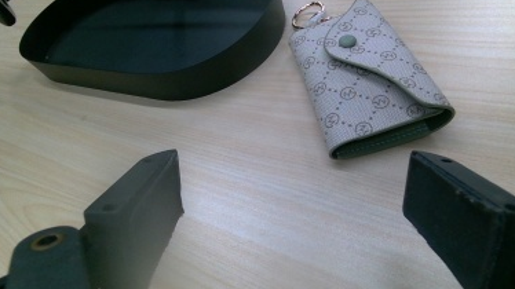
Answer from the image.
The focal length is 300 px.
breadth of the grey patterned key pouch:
6.1 cm.
